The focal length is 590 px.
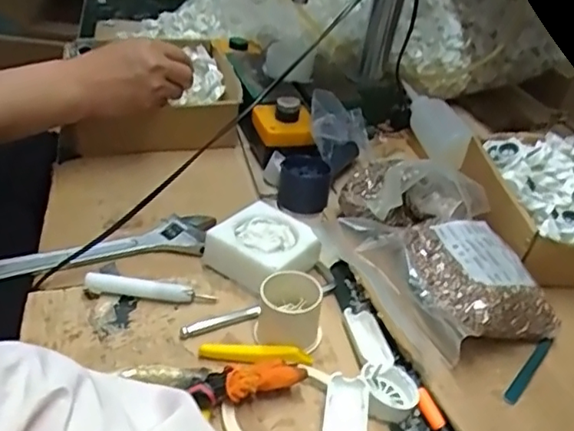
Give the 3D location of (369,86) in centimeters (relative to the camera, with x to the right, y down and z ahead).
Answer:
(11.7, -18.4, 84.1)

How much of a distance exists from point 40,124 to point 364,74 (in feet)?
1.441

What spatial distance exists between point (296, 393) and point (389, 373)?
8.0 cm

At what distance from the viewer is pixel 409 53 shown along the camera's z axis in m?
0.866

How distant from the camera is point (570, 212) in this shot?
1.898ft

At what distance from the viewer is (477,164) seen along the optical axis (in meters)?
0.648

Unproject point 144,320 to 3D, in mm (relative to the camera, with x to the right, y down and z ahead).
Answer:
(-123, 91, 516)

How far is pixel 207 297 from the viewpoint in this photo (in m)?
0.532

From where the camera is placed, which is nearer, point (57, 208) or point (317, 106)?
point (57, 208)

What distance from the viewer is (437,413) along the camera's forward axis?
45.7cm

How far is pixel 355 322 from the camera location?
0.530 meters

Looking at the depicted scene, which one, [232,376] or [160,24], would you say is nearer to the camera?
[232,376]

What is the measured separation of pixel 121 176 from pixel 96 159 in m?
0.050

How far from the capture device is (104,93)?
2.100 ft

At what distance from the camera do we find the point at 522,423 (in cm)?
45.7

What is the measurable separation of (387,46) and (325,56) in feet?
0.420

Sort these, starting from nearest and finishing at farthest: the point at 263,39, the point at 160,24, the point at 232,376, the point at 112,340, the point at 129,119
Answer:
the point at 232,376 → the point at 112,340 → the point at 129,119 → the point at 263,39 → the point at 160,24

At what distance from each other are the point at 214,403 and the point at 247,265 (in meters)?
0.151

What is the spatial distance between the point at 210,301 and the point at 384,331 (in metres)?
0.158

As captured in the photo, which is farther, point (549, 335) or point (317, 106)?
point (317, 106)

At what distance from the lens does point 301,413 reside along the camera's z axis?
450mm

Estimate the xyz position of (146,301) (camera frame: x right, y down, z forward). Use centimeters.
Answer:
(-12.5, 7.6, 53.0)

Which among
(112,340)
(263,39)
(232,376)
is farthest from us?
(263,39)
